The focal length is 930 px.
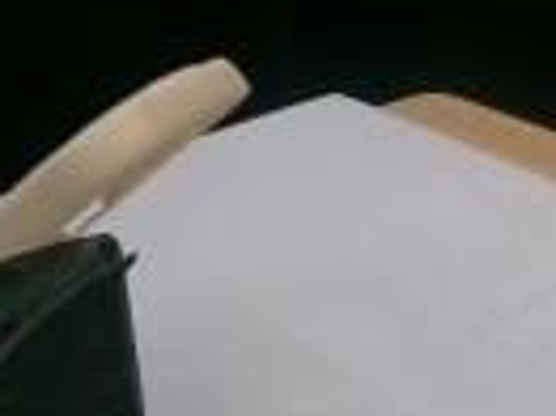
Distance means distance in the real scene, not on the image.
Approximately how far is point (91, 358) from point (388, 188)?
1.498 ft

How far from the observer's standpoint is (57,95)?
4.510 ft

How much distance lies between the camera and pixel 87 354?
84 mm

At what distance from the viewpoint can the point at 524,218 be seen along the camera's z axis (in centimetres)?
49.1

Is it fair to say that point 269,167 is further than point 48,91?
No

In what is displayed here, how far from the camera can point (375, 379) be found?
1.236 ft

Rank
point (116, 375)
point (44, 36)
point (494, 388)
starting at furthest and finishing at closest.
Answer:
point (44, 36) > point (494, 388) > point (116, 375)

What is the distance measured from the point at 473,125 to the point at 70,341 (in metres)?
0.610

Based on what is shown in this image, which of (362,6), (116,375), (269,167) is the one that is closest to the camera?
(116,375)

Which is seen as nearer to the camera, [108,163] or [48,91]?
[108,163]

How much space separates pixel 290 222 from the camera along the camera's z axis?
1.647ft

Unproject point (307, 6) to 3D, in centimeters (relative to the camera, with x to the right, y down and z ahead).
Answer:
(5.5, -33.4, 158.0)

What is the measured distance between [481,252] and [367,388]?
0.398 ft

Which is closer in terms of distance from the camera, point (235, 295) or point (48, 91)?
point (235, 295)

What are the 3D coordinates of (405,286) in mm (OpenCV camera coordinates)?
(61, 37, 439)

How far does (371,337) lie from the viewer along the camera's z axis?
40.3cm

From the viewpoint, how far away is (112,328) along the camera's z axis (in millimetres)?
87

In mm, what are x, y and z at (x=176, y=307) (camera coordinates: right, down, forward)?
(-43, 45, 438)

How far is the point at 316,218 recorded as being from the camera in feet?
1.663

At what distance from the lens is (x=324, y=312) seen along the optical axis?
425mm

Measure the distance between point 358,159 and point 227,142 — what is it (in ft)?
0.282

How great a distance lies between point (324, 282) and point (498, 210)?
0.381 feet

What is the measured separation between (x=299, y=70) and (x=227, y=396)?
1.274 metres
